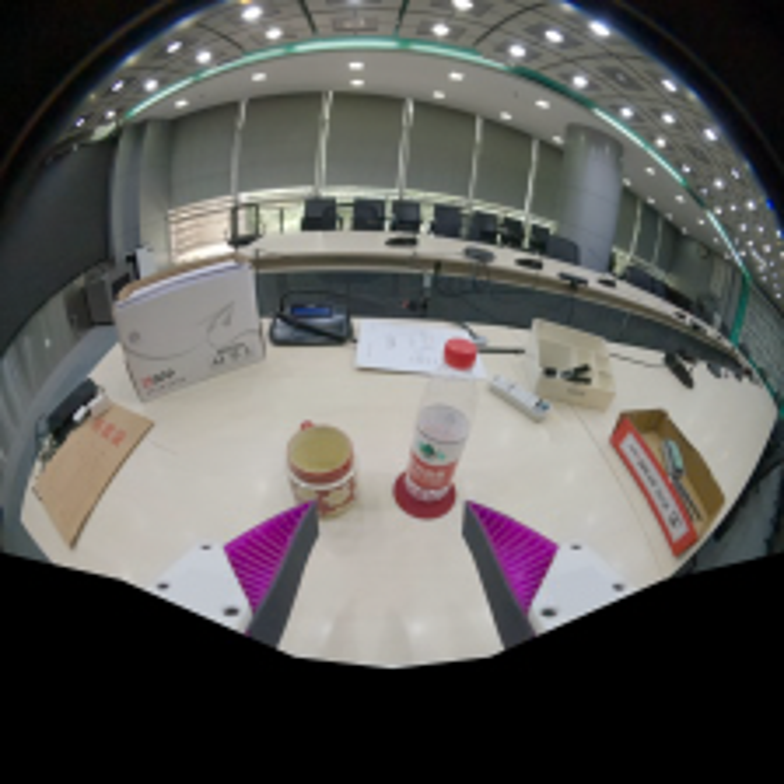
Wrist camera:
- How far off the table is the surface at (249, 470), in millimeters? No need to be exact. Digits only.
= 0
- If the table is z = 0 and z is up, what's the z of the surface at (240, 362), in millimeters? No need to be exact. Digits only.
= 16
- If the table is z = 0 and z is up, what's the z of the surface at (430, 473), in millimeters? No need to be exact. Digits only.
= 71
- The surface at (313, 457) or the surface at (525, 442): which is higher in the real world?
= surface at (313, 457)
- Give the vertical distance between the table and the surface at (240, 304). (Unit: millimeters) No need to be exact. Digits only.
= 148
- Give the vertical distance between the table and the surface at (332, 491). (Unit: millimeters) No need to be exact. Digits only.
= 63
